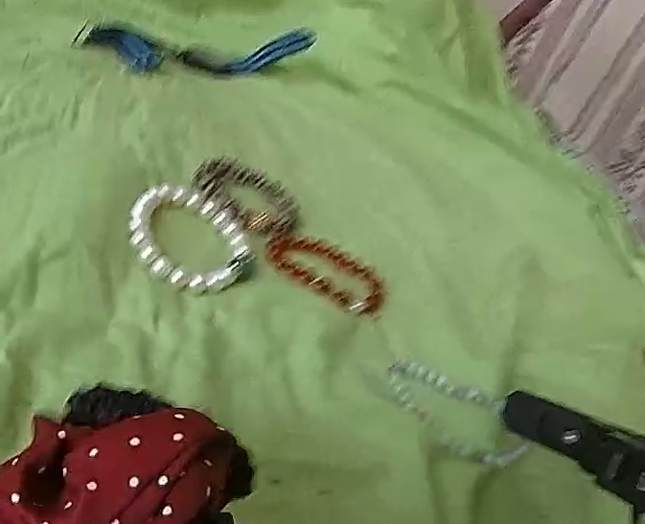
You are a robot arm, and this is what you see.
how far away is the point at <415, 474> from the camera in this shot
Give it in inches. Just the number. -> 9.0
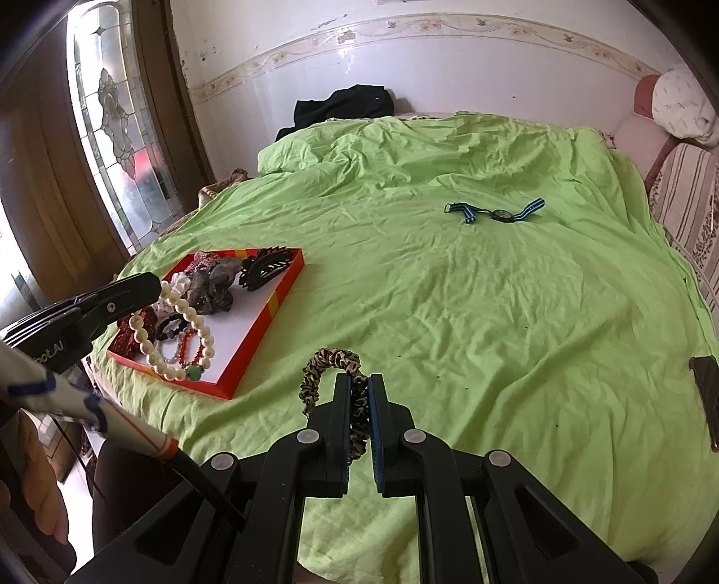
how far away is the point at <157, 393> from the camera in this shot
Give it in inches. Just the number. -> 10.4
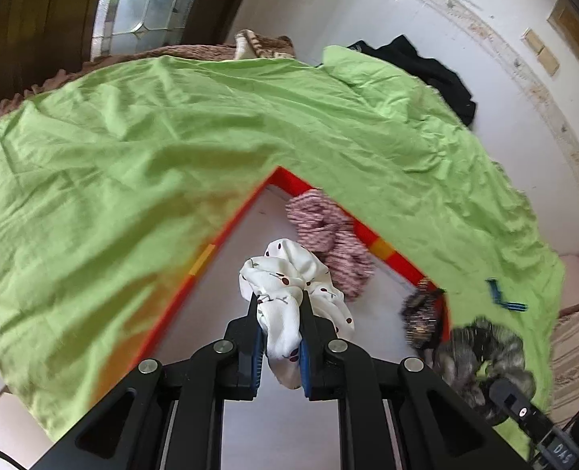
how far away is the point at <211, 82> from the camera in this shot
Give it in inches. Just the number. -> 11.6
